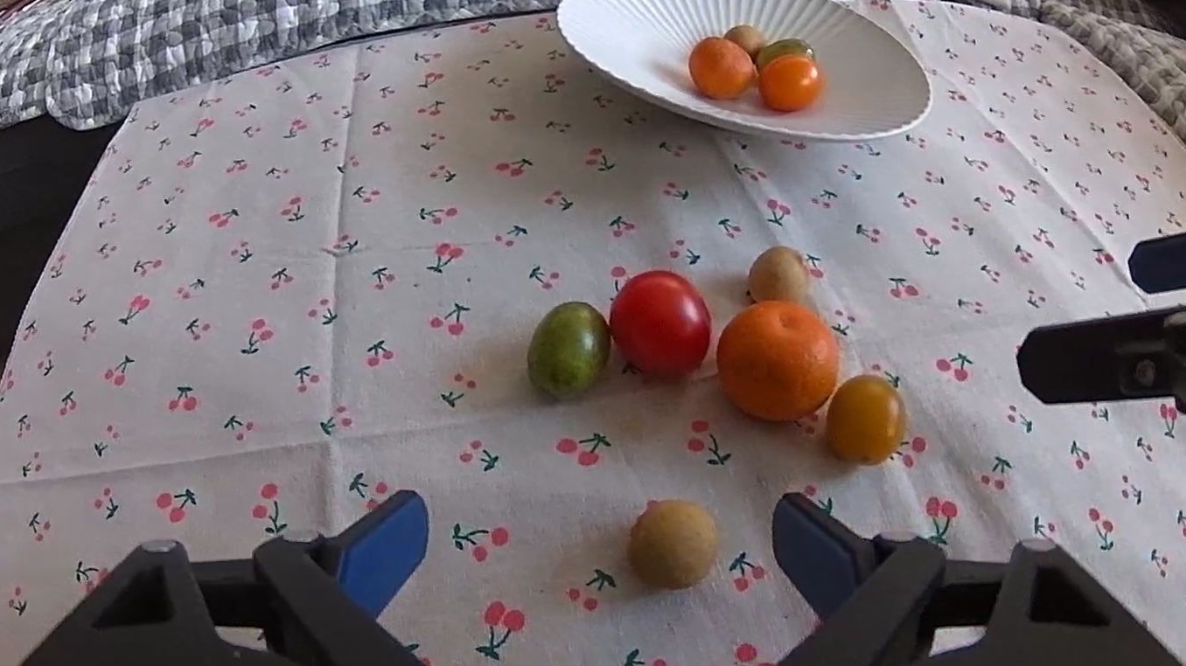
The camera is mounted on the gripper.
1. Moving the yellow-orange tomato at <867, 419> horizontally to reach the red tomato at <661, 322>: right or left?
left
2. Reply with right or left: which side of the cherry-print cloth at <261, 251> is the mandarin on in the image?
right
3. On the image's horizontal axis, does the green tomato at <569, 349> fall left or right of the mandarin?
left
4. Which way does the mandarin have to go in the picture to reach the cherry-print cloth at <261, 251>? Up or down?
up
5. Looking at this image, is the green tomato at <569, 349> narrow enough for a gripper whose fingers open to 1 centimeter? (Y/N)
N
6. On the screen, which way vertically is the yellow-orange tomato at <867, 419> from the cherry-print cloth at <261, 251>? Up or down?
down
